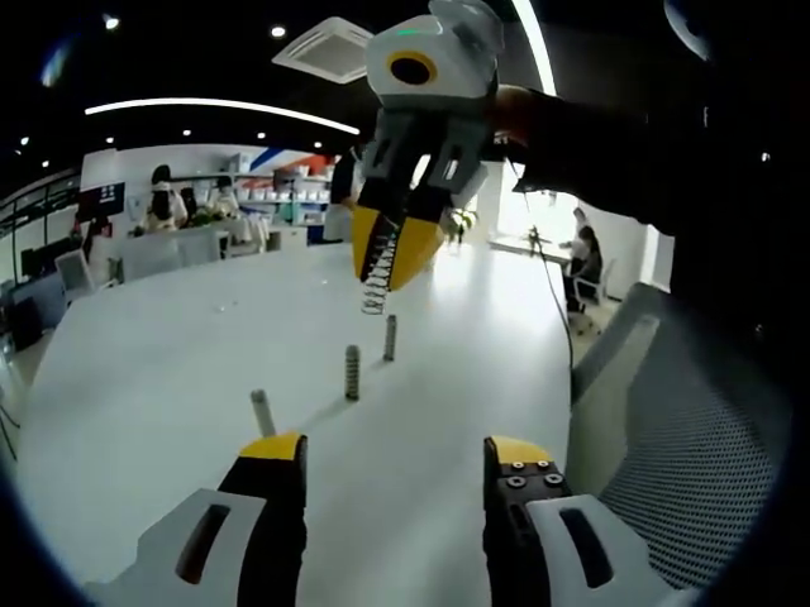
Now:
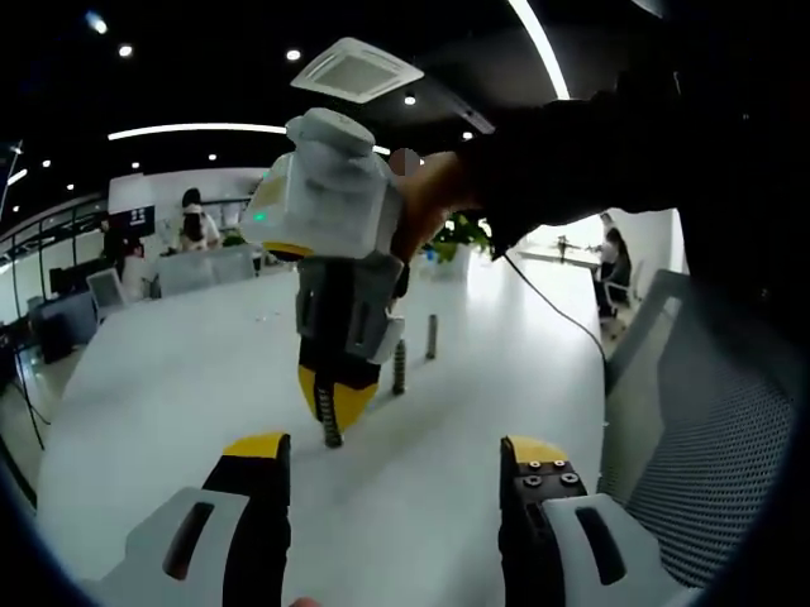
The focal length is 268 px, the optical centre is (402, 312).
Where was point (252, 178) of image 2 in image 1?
[224, 155]
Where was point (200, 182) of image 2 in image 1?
[171, 159]
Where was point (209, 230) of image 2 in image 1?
[177, 209]
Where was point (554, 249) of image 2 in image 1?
[525, 242]
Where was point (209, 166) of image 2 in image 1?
[182, 141]
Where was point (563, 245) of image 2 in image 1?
[534, 238]
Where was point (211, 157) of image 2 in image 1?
[186, 132]
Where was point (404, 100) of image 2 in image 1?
hidden
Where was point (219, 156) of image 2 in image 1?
[193, 131]
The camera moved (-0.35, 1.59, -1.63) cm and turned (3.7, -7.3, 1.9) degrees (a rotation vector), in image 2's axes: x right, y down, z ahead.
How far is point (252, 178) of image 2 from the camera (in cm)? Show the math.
Match in image 1: (224, 155)
Lens distortion: too large to triangulate
Depth by eye ≈ 379.9 cm
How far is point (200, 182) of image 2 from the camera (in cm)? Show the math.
Match in image 1: (171, 159)
Lens distortion: too large to triangulate
Depth by eye ≈ 313.6 cm
